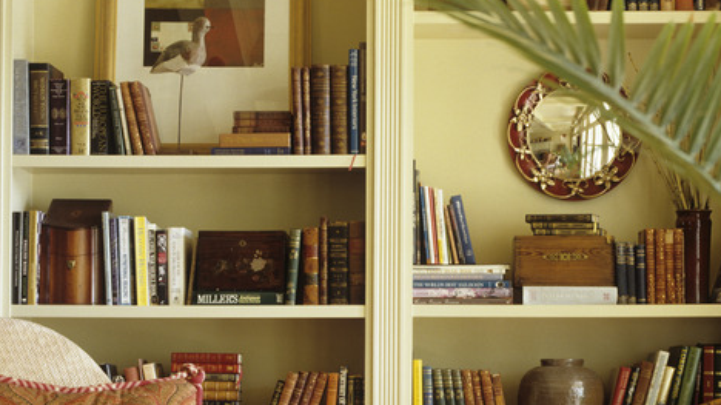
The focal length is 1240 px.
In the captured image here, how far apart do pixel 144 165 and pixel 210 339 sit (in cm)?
64

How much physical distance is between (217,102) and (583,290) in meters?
1.30

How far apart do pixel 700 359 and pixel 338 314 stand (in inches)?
42.6

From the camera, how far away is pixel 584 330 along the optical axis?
394cm

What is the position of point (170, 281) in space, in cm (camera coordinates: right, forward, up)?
(-57, 379, -24)

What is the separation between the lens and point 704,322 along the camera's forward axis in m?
3.92

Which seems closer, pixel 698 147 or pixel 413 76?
pixel 698 147

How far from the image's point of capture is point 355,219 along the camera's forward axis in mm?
4017

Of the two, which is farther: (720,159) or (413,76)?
(413,76)

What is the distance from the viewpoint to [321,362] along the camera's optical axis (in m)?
3.99

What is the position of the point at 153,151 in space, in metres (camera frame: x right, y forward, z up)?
(-0.63, 3.82, 0.16)

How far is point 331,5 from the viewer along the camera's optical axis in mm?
4037

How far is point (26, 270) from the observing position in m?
3.81

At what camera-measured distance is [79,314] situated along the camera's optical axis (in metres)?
3.74

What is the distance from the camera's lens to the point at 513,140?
13.0ft

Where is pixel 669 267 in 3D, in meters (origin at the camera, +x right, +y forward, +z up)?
(0.93, 3.68, -0.20)

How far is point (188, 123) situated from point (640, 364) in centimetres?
160

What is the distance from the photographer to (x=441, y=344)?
156 inches

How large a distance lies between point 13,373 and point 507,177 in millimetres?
1648

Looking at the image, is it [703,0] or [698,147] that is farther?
[703,0]

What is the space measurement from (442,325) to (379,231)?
48 cm
